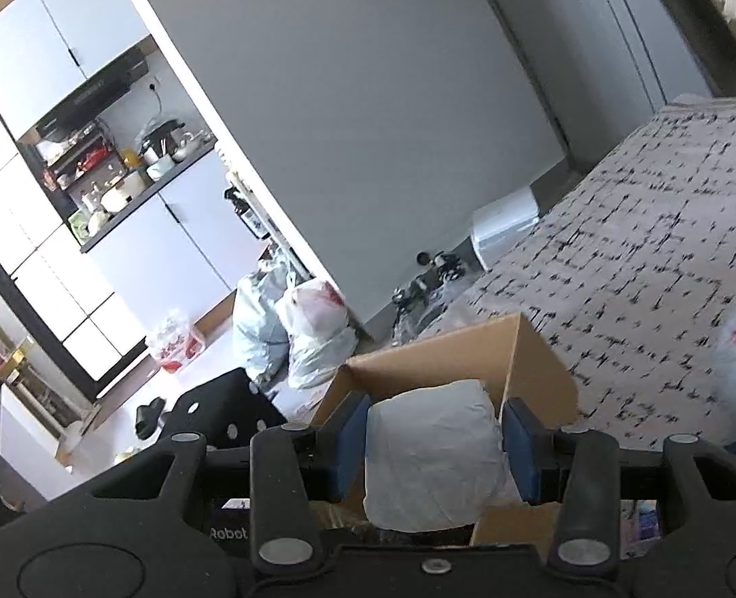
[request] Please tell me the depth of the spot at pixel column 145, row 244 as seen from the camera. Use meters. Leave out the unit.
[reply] 2.334
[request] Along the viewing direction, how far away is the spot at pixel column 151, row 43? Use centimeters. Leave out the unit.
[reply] 225.9
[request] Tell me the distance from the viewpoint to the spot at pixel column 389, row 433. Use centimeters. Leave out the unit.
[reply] 12.9
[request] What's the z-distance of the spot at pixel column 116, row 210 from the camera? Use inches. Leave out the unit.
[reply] 89.7
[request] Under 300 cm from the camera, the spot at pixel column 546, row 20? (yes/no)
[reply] Yes
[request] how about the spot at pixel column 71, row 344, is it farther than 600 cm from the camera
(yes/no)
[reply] No
